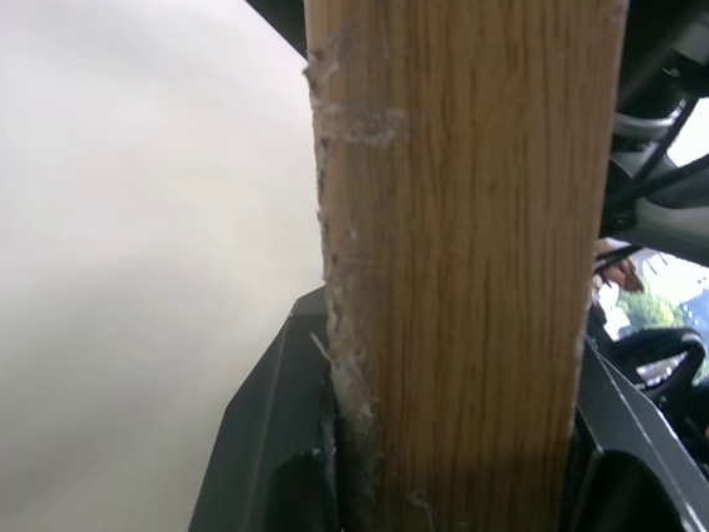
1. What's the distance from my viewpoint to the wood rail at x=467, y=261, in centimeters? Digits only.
5.9
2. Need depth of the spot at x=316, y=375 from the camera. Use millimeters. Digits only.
68
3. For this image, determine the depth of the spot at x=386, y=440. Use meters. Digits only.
0.063
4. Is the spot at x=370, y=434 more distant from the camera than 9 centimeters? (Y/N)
N
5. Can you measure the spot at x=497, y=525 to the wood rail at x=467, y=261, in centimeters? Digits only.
3.4
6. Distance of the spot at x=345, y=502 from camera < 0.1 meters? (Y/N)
Y
